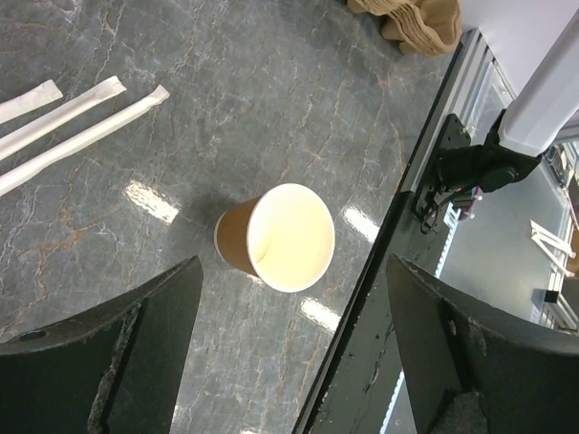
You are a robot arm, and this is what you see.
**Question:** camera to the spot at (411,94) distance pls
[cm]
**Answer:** 56.1 cm

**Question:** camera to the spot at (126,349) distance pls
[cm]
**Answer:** 8.5 cm

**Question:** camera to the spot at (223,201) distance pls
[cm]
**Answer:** 37.3 cm

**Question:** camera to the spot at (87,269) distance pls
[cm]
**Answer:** 30.1 cm

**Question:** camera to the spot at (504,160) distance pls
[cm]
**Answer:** 47.8 cm

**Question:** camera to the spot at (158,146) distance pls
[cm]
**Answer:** 33.8 cm

